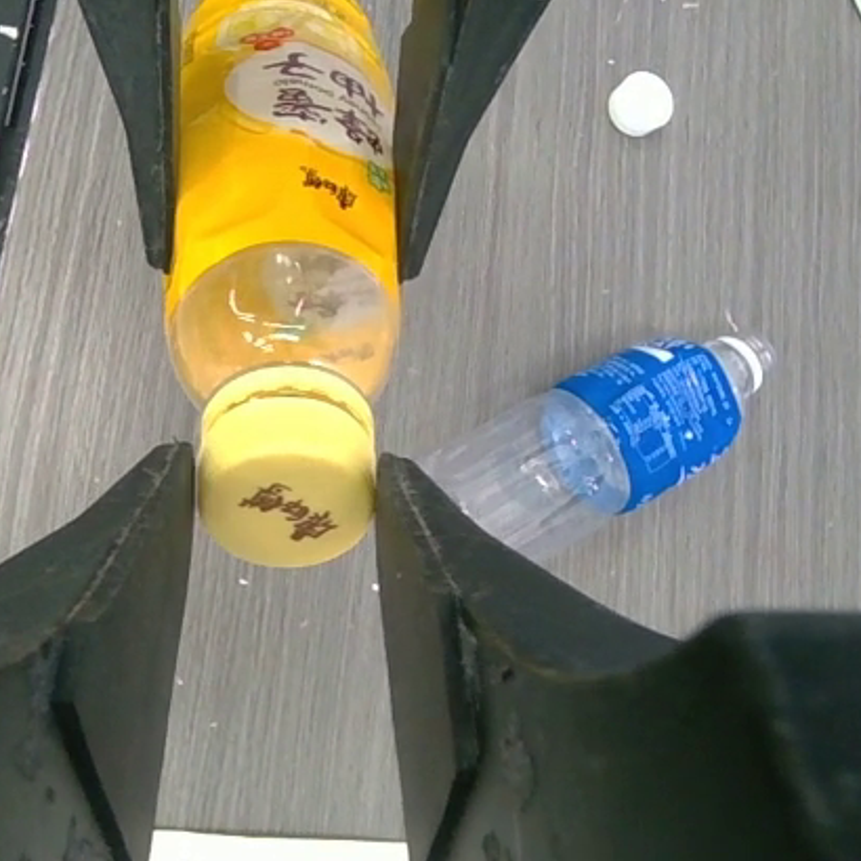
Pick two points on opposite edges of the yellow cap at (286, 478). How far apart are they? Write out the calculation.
Physical size: about 3.4 cm
Edges: (286, 366), (286, 565)
Size in the image = 565 - 366 = 199 px
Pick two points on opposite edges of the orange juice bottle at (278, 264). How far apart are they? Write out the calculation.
Physical size: about 4.5 cm
Edges: (171, 264), (395, 264)
Size in the image = 395 - 171 = 224 px
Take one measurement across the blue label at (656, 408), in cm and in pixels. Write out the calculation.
Physical size: about 6.2 cm
Edges: (626, 351), (692, 476)
Size in the image = sqrt((692 - 626)^2 + (476 - 351)^2) = 141 px
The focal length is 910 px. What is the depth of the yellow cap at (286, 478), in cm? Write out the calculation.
Depth = focal length * physical size / size in the image = 910 * 3.4 / 199 = 15.5 cm
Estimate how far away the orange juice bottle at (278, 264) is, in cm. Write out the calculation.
Depth = focal length * physical size / size in the image = 910 * 4.5 / 224 = 18.3 cm
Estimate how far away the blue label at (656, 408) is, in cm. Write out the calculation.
Depth = focal length * physical size / size in the image = 910 * 6.2 / 141 = 40.0 cm
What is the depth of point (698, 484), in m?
0.463
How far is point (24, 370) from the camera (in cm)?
39.3
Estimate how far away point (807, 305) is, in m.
0.497
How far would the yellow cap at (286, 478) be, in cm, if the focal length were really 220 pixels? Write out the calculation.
Depth = focal length * physical size / size in the image = 220 * 3.4 / 199 = 3.8 cm
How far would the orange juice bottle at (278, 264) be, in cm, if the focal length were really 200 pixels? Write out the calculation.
Depth = focal length * physical size / size in the image = 200 * 4.5 / 224 = 4.0 cm
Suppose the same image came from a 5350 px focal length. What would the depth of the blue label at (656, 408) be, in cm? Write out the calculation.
Depth = focal length * physical size / size in the image = 5350 * 6.2 / 141 = 235.2 cm
